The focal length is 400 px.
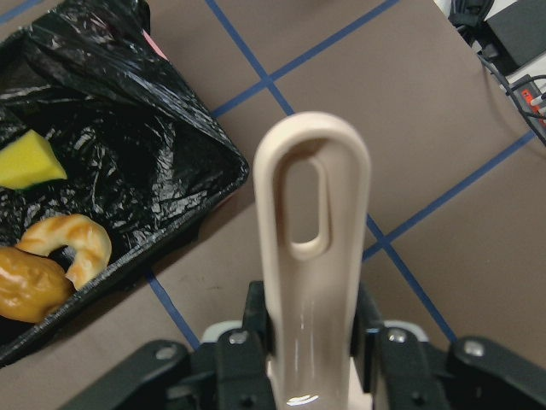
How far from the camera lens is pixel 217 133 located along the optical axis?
1.167 feet

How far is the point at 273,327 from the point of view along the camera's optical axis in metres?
0.142

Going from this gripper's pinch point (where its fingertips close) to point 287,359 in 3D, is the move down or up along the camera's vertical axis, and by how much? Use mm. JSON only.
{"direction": "down", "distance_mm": 24}

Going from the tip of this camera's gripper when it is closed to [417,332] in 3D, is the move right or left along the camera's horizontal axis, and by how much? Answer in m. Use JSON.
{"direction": "right", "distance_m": 0.028}

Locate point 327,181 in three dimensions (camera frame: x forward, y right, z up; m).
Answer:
(0.127, 0.015, 0.007)

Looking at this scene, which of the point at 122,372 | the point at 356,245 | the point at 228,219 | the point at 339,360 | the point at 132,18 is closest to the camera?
the point at 122,372

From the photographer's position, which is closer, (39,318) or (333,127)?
(333,127)

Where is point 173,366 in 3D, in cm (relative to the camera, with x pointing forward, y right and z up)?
(9.9, -2.6, -4.0)

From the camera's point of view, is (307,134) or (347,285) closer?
(307,134)

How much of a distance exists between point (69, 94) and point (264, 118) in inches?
8.22

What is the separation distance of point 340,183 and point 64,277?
14.28 inches

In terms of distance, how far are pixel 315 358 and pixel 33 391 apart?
1.322ft

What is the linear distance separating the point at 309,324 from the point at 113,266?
247 mm

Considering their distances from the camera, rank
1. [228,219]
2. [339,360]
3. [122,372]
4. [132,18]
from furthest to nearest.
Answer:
[228,219]
[132,18]
[339,360]
[122,372]

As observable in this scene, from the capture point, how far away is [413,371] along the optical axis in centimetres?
9.0

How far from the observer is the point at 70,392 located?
0.424 m

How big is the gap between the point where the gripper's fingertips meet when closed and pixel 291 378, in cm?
3.6

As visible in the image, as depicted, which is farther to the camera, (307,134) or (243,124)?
(243,124)

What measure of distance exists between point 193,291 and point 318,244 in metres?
0.335

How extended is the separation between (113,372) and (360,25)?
1.623 ft

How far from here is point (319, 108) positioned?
47.7 centimetres

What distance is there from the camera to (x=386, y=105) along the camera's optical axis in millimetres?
482

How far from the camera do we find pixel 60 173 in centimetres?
42.3

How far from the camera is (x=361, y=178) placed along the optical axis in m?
0.118

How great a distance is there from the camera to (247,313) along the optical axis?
0.128 m

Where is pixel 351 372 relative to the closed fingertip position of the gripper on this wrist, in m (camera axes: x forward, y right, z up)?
(0.009, 0.019, -0.033)

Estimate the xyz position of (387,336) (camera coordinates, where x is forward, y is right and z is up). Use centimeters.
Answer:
(11.0, 3.0, -3.7)
